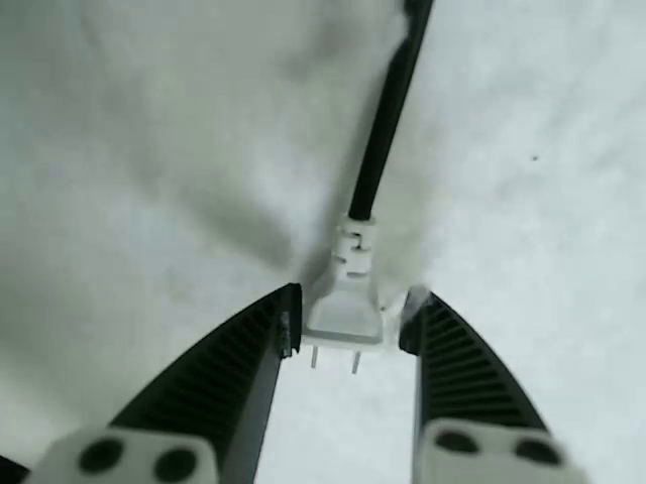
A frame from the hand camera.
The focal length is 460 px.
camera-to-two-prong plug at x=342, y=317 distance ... 122 mm.
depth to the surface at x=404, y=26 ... 93 mm.
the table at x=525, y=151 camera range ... 105 mm.
